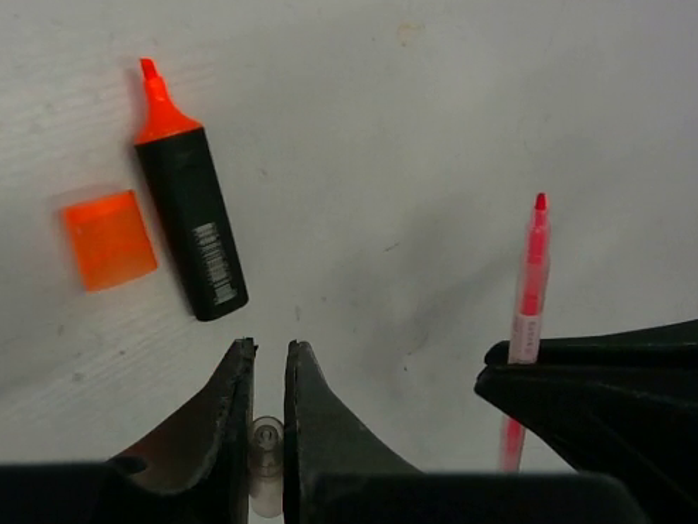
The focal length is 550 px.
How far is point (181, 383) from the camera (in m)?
0.225
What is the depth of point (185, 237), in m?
0.208
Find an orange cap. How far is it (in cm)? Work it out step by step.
Pixel: (110, 243)
Endpoints: (96, 199), (122, 281)
Apparent span = sqrt((122 - 96)^2 + (281 - 199)^2) = 86 px
True span: about 3.0 cm
Distance from the camera = focal length * true span / apparent span = 550 * 3.0 / 86 = 19.2 cm
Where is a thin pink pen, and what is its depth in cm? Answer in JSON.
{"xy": [534, 262], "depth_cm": 18.1}
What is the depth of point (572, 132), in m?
0.365
